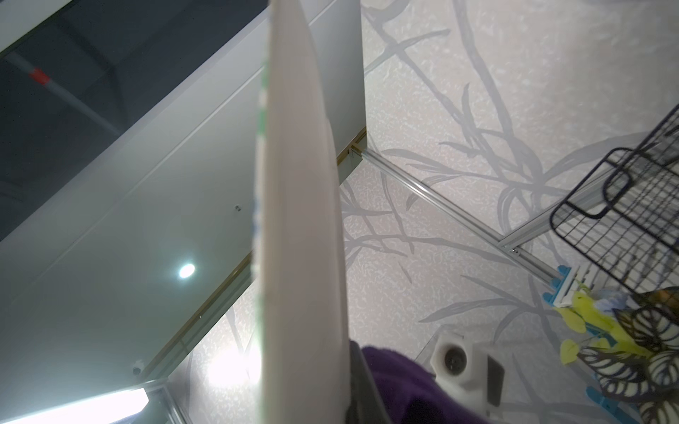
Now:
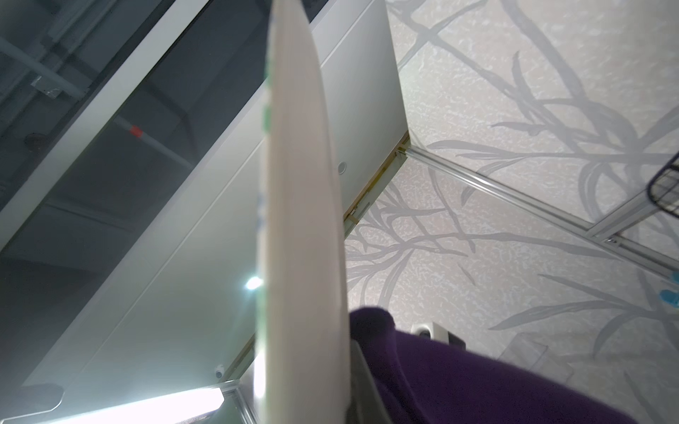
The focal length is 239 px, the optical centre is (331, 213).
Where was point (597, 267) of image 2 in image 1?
[502, 271]
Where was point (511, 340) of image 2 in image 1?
[436, 331]
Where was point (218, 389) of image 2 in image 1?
[141, 389]
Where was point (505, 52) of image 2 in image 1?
[458, 81]
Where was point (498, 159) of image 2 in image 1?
[440, 173]
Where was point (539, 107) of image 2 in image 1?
[478, 134]
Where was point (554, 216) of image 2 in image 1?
[477, 227]
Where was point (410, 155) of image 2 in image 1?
[365, 157]
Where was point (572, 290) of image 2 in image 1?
[484, 289]
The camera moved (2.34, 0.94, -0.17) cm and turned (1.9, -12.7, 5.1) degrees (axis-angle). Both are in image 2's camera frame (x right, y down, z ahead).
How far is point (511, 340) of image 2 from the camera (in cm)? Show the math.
Match in image 1: (436, 331)
Lens distortion: small, but non-square pixels can throw off triangulation
Estimated depth ≈ 60.4 cm
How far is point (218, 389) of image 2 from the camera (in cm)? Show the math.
Match in image 1: (141, 389)
Lens distortion: small, but non-square pixels can throw off triangulation
Estimated depth ≈ 74.4 cm
